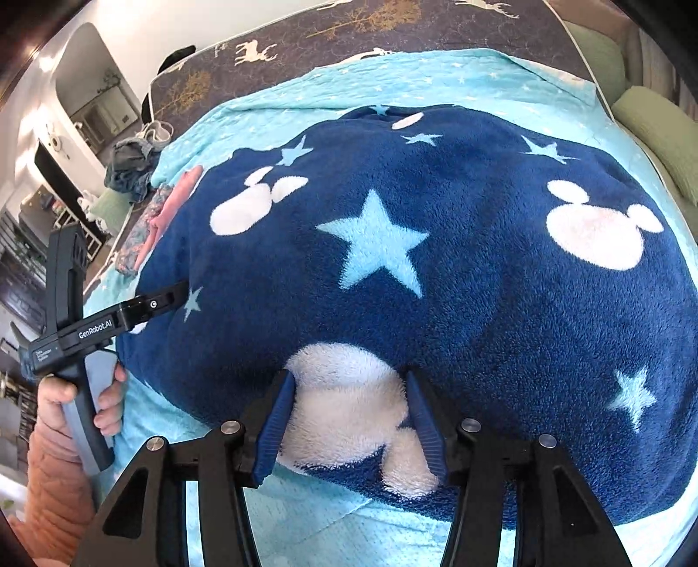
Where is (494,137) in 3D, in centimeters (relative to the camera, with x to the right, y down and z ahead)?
(10.7, -12.6, 15.0)

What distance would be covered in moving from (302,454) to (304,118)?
74.4 centimetres

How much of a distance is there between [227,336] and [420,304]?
102mm

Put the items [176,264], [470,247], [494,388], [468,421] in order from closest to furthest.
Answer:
1. [468,421]
2. [494,388]
3. [470,247]
4. [176,264]

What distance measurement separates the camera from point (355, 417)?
0.341 ft

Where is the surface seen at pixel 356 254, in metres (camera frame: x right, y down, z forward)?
(0.003, -0.025, 0.128)

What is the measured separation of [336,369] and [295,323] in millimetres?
31

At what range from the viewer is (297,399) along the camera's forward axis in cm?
11.4

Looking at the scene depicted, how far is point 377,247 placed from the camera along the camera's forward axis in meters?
0.128

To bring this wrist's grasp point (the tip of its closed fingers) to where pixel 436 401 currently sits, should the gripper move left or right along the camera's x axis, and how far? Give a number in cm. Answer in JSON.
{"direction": "right", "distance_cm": 2.9}

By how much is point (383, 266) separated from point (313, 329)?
44 mm

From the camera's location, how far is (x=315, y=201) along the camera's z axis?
14.4 centimetres

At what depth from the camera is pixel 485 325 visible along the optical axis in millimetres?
107

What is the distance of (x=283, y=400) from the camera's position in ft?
0.321

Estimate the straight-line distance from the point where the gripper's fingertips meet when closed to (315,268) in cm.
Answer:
5.9

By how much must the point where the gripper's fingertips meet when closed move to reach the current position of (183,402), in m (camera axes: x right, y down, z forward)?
(-0.105, 0.023, 0.006)

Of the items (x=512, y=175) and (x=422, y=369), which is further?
(x=512, y=175)

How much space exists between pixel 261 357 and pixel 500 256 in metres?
0.127

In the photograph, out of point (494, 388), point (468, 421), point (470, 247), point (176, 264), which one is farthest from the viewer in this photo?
point (176, 264)

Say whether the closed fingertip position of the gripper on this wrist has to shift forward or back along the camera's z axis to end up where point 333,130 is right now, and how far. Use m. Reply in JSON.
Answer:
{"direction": "forward", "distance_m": 0.068}

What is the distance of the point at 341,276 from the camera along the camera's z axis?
0.128 metres

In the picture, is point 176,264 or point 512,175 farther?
point 176,264

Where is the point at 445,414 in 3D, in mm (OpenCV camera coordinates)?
(32, 36, 81)

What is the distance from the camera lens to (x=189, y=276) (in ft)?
0.550

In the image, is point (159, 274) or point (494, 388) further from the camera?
point (159, 274)

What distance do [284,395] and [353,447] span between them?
0.034 metres

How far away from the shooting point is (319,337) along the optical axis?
12.2 cm
